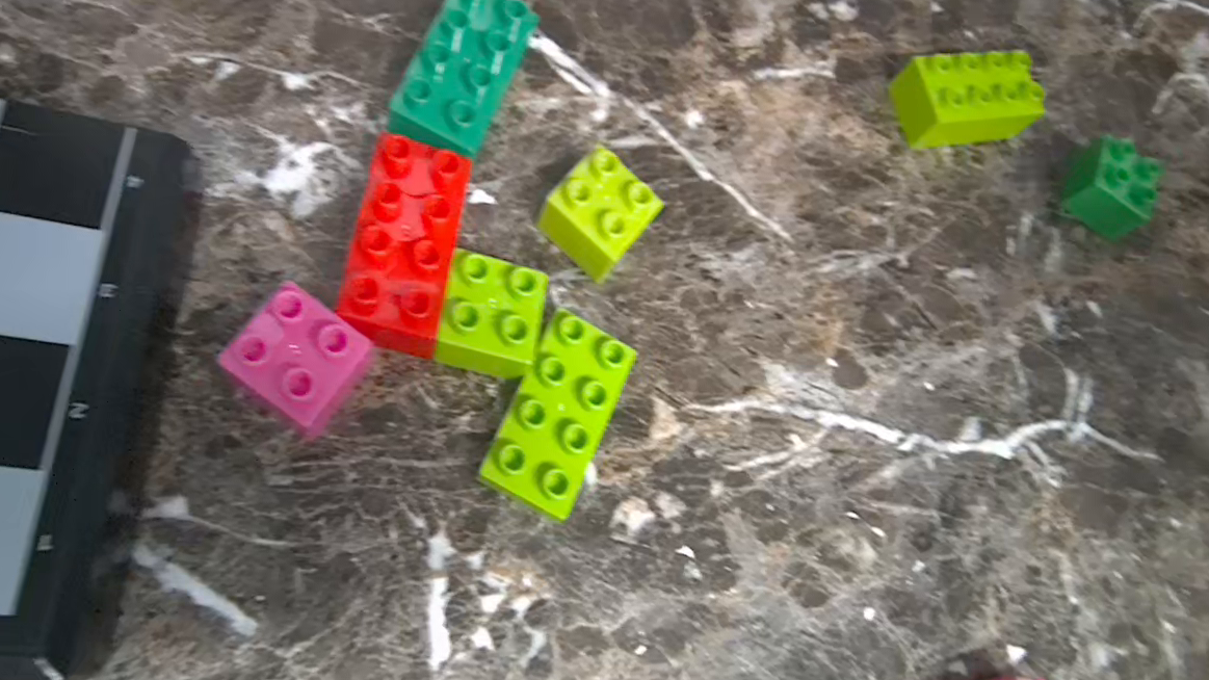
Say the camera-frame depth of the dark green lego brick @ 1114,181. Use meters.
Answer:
0.323 m.
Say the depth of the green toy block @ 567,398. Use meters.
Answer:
0.238 m.
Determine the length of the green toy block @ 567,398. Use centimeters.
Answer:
6.3 cm.
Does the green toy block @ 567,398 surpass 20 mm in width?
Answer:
Yes.
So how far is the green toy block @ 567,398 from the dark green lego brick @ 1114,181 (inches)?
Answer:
11.2 in.
